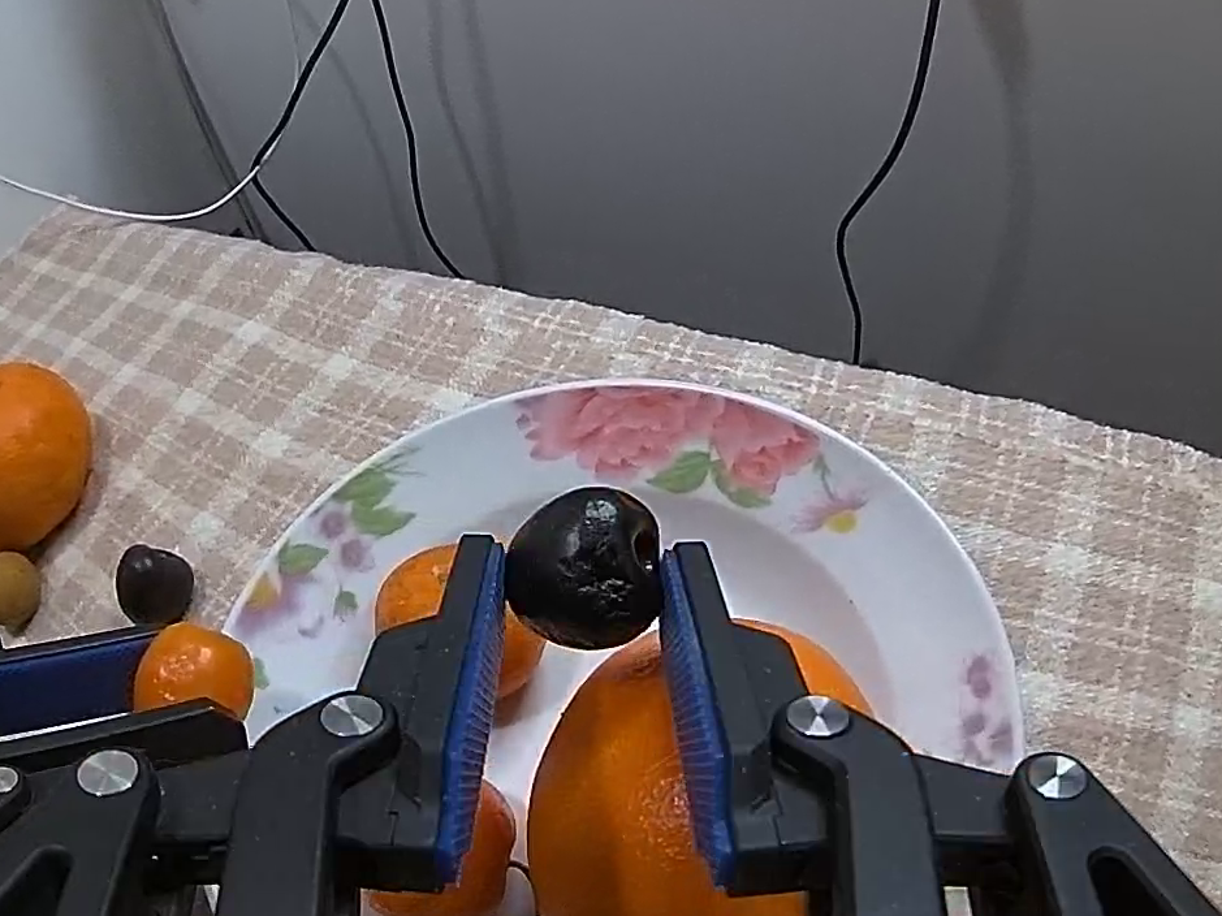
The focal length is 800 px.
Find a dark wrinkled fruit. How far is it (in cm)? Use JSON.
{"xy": [583, 569], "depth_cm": 11.4}
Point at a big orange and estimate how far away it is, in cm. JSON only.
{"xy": [646, 855], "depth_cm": 10.2}
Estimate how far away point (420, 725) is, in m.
0.078
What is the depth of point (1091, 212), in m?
0.306
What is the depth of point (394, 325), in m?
0.291
